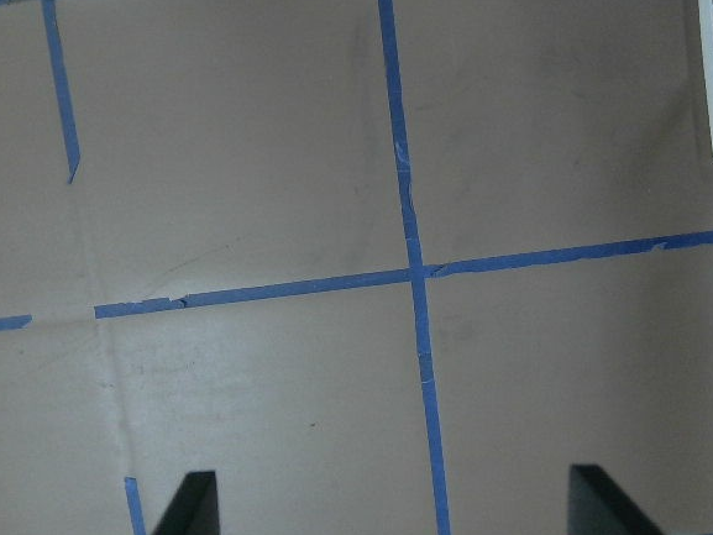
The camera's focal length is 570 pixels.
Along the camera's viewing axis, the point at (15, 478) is 18 inches out.
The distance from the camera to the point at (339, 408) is 18 inches.
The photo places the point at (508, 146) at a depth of 17 inches.
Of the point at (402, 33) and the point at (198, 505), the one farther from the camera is the point at (402, 33).
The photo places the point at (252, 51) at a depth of 16 inches.
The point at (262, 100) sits 17 inches from the camera.
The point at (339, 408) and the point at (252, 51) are 11 inches apart.
